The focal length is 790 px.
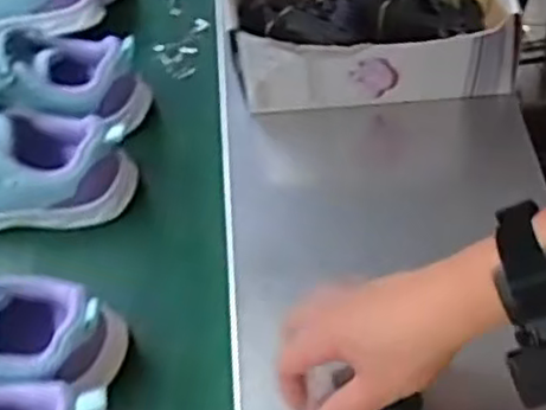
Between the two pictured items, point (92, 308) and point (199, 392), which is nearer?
point (92, 308)

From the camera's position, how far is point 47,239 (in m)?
0.64

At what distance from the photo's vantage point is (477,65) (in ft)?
1.96

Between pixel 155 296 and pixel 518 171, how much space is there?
0.31 metres

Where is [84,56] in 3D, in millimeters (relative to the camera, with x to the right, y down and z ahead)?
(-148, -123, 693)

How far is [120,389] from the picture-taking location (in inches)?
22.27

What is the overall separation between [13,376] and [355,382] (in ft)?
0.70

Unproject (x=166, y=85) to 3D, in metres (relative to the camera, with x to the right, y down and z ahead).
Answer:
(-0.089, -0.106, 0.728)

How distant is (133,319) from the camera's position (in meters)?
0.58

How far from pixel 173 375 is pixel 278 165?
0.596ft

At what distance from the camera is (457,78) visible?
2.019ft

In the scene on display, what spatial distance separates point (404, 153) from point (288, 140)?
9.6 cm

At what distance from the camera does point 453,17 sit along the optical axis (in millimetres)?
638

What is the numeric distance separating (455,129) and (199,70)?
9.55 inches

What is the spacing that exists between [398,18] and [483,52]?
3.09 inches

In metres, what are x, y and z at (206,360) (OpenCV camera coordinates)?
(-0.043, 0.110, 0.589)

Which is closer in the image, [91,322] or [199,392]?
[91,322]

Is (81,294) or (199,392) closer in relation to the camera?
(81,294)

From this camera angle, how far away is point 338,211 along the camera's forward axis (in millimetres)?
658

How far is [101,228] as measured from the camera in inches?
24.97

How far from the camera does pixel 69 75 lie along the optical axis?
70.8cm
